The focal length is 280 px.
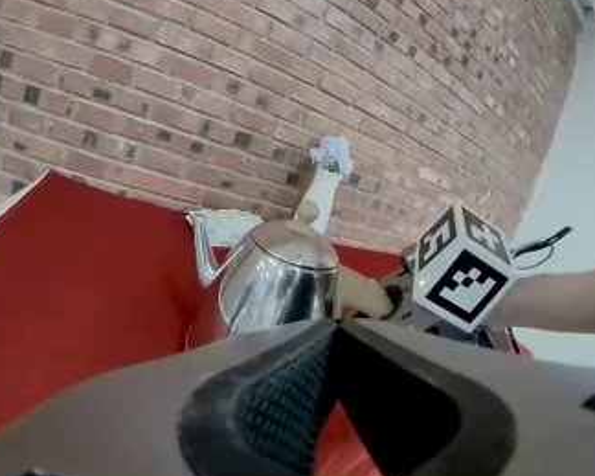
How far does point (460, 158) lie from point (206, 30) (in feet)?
3.382

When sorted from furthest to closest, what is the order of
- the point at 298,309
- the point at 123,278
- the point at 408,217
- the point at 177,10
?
the point at 408,217, the point at 177,10, the point at 123,278, the point at 298,309

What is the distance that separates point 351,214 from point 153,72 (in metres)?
0.716

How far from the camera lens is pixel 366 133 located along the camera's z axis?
0.800 metres

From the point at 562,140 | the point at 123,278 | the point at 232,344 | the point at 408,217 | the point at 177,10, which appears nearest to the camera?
the point at 232,344

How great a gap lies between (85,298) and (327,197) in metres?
0.582

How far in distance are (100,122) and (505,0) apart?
1.569 meters

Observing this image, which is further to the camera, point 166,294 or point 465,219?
point 166,294

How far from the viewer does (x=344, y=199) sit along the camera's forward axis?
2.906ft

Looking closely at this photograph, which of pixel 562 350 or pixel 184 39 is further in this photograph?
pixel 562 350

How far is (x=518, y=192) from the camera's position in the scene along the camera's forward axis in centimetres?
128.0

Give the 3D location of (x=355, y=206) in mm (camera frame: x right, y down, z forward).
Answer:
(194, -102, 914)

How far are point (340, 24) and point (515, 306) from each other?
0.771 meters

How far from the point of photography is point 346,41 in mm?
641

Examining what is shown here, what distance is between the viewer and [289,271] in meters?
0.261

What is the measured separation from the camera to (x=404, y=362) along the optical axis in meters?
0.079

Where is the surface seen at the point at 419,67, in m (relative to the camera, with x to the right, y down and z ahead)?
(0.404, -0.560, 0.748)

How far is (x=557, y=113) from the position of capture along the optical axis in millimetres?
1145

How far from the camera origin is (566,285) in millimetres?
198

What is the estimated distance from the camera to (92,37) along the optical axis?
460 millimetres

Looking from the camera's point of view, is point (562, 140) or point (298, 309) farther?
point (562, 140)

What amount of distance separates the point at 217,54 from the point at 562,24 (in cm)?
193.4

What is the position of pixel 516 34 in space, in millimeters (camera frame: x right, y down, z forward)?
(1000, -893, 805)
